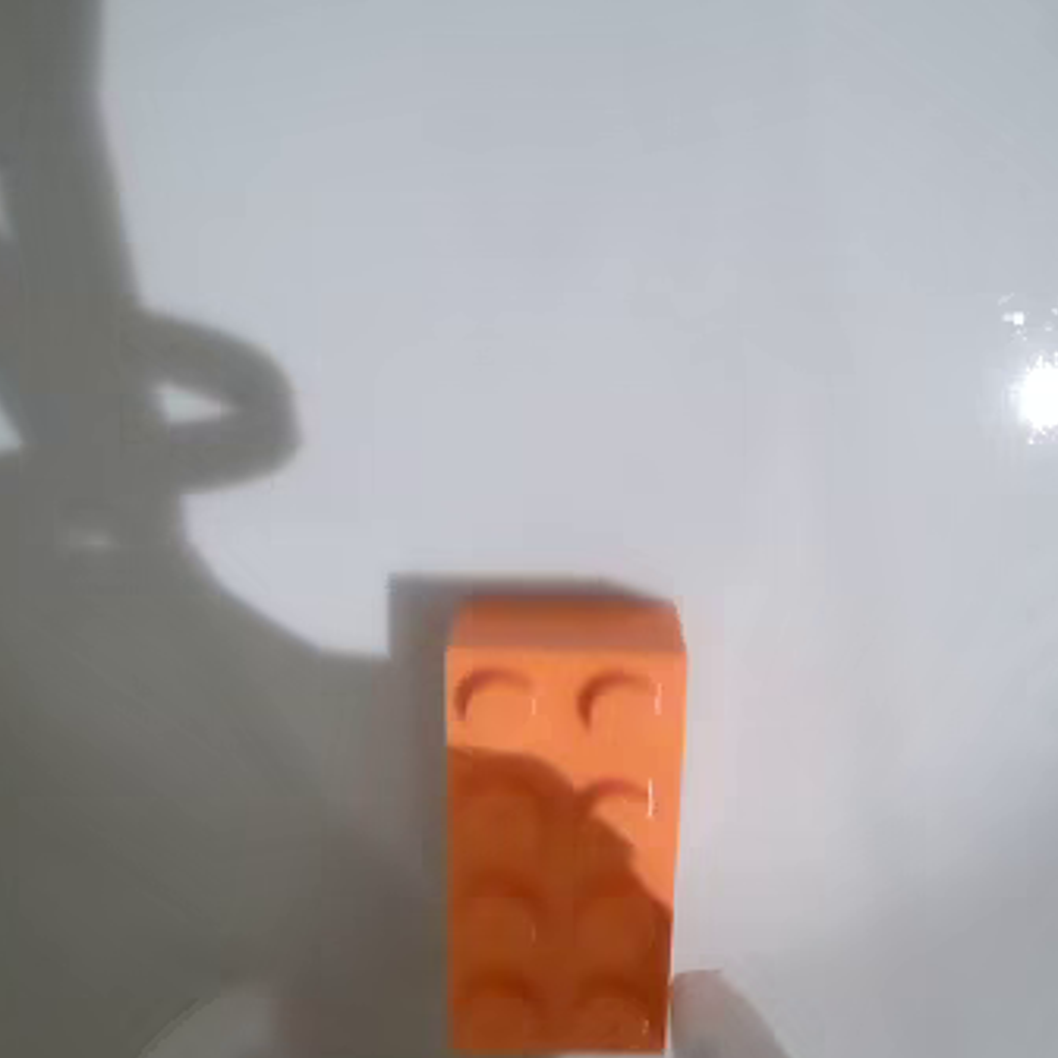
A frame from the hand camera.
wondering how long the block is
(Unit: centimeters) Estimated 3.8 cm.
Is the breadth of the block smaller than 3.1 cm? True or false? True
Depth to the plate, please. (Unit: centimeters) 8.2 cm or so.
